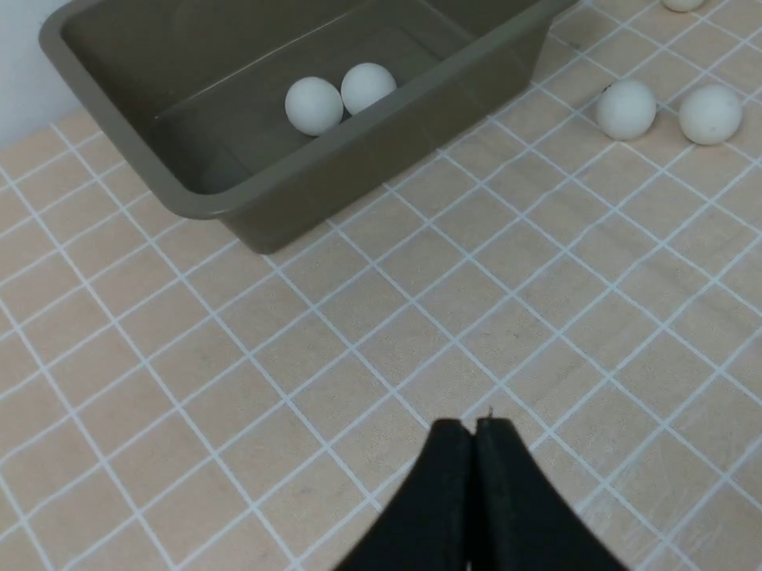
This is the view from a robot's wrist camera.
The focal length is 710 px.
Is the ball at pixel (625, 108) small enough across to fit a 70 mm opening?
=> yes
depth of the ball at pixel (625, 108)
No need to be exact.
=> 48 cm
